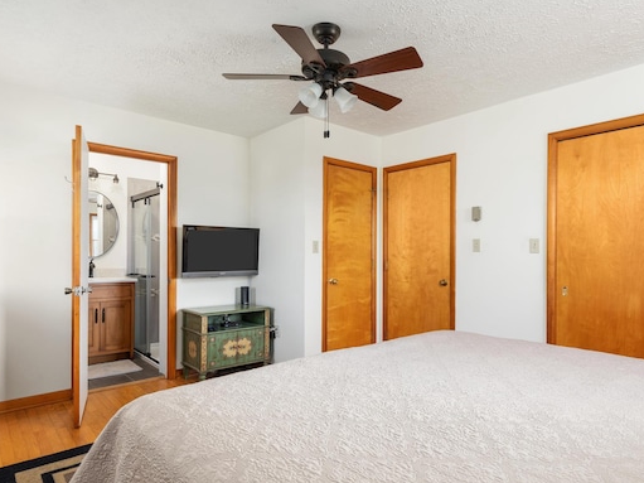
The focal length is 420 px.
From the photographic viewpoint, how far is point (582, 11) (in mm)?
2087

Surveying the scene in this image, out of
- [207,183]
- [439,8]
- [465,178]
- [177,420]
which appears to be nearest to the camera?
[177,420]

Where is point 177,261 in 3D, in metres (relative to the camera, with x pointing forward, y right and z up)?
(4.04, -1.37, -0.20)

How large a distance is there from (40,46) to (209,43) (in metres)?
1.01

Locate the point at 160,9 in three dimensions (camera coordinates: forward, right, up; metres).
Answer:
(2.19, -0.81, 1.16)

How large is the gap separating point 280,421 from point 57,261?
120 inches

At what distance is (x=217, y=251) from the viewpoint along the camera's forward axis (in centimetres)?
408

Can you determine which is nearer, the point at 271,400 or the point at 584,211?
the point at 271,400

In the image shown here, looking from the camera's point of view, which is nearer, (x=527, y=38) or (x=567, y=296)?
(x=527, y=38)

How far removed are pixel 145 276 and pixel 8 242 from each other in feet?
5.64

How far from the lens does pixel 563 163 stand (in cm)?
299

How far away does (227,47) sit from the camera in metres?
2.56

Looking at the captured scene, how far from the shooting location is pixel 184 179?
161 inches

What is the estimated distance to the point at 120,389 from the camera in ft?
12.0

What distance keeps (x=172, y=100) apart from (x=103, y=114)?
66cm

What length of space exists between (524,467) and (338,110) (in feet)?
10.4

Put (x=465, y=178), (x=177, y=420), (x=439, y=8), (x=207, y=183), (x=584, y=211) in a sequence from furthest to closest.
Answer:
(x=207, y=183), (x=465, y=178), (x=584, y=211), (x=439, y=8), (x=177, y=420)

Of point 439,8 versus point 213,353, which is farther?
point 213,353

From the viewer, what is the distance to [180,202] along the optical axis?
4.07 meters

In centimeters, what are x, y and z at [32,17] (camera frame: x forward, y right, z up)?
(230, -149, 116)

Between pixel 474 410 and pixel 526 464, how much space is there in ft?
1.06

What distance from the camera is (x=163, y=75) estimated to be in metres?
2.98

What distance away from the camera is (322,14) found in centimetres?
218
